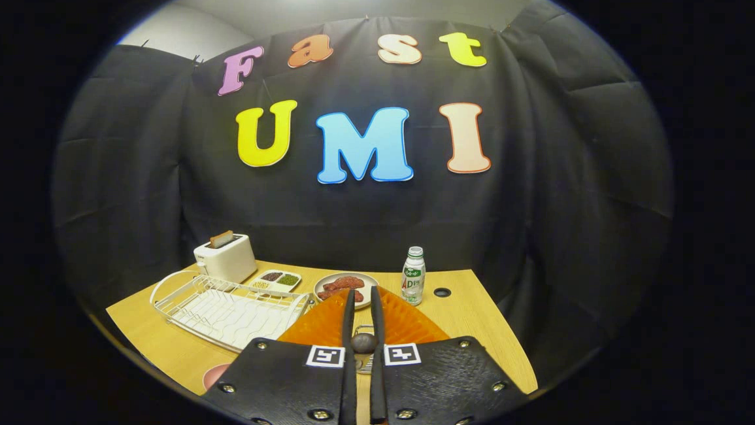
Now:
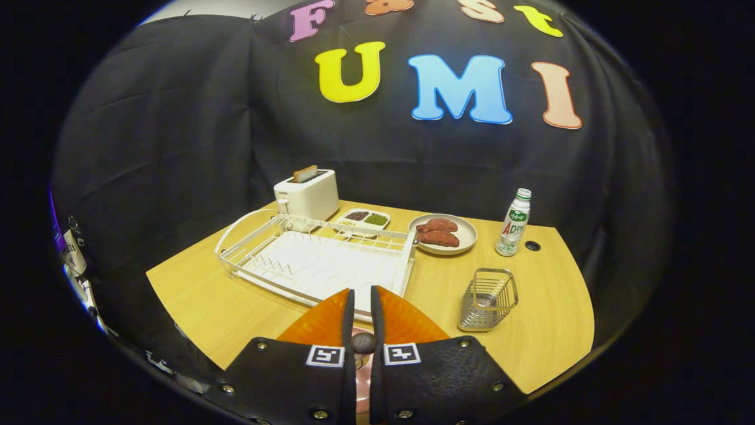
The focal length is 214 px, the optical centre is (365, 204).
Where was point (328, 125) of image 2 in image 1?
[244, 187]
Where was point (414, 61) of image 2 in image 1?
[322, 121]
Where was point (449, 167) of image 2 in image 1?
[354, 226]
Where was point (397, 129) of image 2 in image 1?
[304, 193]
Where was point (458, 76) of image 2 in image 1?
[361, 134]
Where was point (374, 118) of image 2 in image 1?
[283, 182]
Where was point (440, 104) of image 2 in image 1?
[344, 166]
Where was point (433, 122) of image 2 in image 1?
[337, 185]
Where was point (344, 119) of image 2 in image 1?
[258, 183]
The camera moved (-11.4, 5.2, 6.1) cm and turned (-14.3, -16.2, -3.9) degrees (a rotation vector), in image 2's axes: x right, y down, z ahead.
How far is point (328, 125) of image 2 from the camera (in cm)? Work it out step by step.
Match in image 1: (244, 187)
Lens distortion: too large to triangulate
Depth ≈ 83.6 cm
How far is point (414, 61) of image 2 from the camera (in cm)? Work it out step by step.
Match in image 1: (322, 121)
Lens distortion: too large to triangulate
Depth ≈ 59.6 cm
